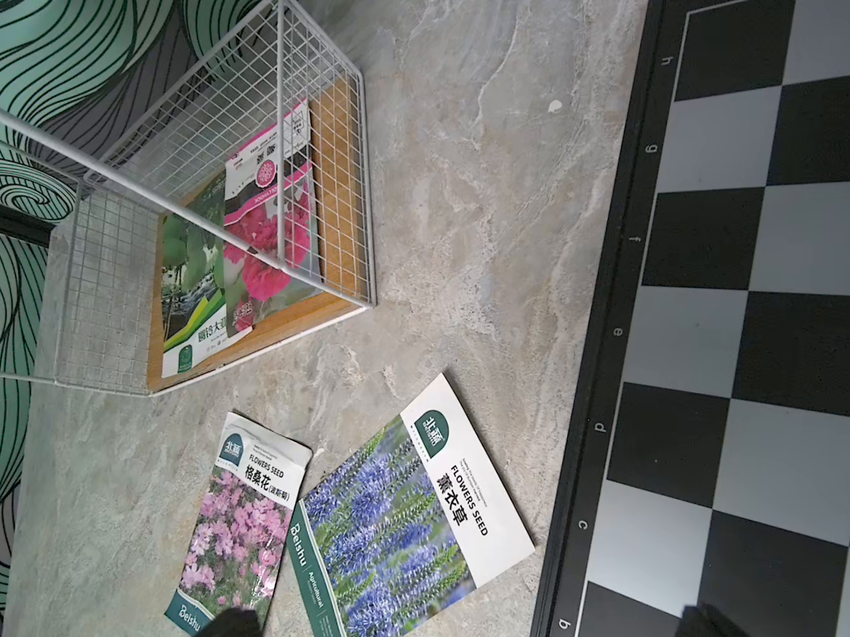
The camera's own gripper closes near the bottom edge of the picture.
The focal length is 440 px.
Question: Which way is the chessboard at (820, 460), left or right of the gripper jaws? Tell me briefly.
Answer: I'd say right.

